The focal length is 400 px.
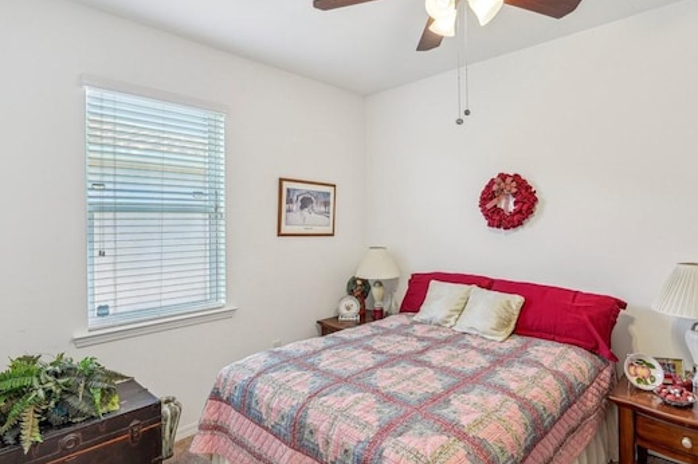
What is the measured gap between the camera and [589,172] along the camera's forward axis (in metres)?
2.60

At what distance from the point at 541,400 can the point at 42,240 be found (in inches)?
103

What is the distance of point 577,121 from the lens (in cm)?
265

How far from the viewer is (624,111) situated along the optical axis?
2449 mm

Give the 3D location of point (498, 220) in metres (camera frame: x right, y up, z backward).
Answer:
(1.12, 0.08, -2.96)

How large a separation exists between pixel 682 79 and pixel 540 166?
2.92 ft

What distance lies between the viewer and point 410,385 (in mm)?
1777

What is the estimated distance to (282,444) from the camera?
1675 millimetres

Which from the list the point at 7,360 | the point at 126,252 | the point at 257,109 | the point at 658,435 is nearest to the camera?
the point at 658,435

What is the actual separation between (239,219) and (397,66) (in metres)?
1.73

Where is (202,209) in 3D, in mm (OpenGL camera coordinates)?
(-1031, 154, -2858)

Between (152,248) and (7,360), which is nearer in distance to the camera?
(7,360)

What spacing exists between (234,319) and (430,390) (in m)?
1.78

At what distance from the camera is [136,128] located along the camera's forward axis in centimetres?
254

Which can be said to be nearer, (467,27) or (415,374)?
(415,374)

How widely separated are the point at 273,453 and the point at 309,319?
184 cm

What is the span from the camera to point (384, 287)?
12.5 ft

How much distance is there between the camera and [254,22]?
2.52m

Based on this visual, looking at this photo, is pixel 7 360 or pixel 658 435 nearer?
pixel 658 435

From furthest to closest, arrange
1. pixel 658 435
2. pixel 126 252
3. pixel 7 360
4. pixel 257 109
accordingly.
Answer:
pixel 257 109, pixel 126 252, pixel 7 360, pixel 658 435

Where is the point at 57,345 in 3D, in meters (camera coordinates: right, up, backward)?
(-1.61, -0.63, -2.26)

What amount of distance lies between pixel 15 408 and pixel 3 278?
0.82 meters

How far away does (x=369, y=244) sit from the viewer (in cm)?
397
